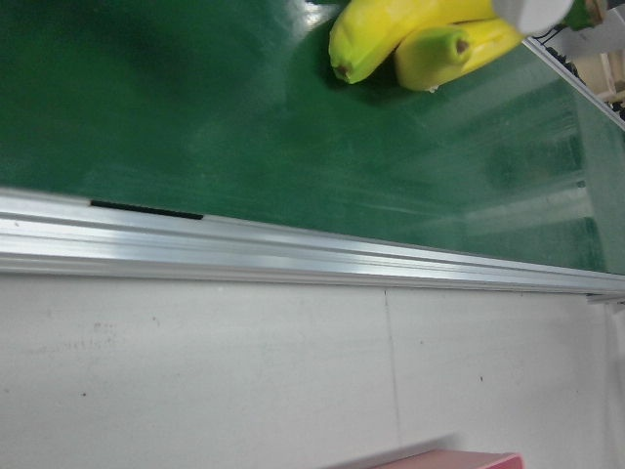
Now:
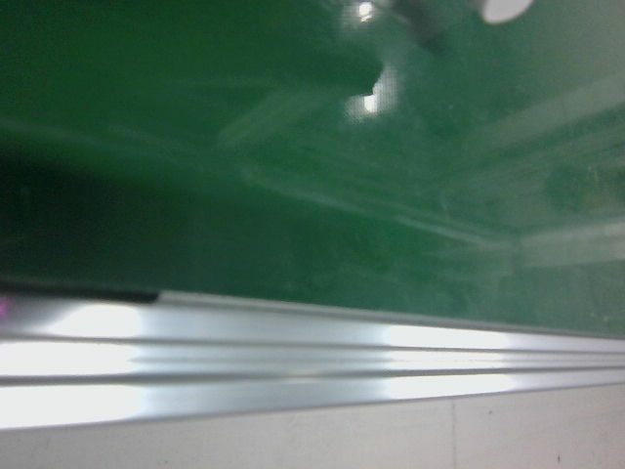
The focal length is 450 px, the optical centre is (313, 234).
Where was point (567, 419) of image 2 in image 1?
[488, 349]
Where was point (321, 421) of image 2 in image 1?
[287, 347]
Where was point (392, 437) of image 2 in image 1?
[342, 359]
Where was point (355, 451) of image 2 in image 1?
[315, 369]
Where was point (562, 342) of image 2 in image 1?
[421, 252]
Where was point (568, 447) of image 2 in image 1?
[490, 370]
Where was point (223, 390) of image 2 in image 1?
[229, 256]
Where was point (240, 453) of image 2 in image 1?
[229, 369]
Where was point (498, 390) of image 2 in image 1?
[373, 272]
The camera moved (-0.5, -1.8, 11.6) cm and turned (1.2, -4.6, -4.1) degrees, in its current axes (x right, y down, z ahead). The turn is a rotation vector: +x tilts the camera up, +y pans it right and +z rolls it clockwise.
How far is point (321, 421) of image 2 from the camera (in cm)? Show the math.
Same point in image 1: (287, 347)
Lens distortion: small
Corrected for the turn = (287, 347) rotated by (-1.2, 4.6, 4.1) degrees = (315, 356)
Disparity in y = 356 - 421 = -65 px
Pixels from centre = 356 - 234 = 122 px
Depth = (focal length * move down - pixels from centre * move ahead) / disparity = (450 * (-1.8) - 122 * 11.6) / (-65) = (-810 - 1415.2) / (-65) = -2225.2 / (-65) = 34.2 cm
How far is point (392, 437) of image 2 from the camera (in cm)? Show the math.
Same point in image 1: (342, 359)
Lens distortion: small
Corrected for the turn = (342, 359) rotated by (-1.2, 4.6, 4.1) degrees = (369, 373)
Disparity in y = 373 - 437 = -64 px
Pixels from centre = 373 - 234 = 139 px
Depth = (focal length * move down - pixels from centre * move ahead) / disparity = (450 * (-1.8) - 139 * 11.6) / (-64) = (-810 - 1612.4) / (-64) = -2422.4 / (-64) = 37.9 cm
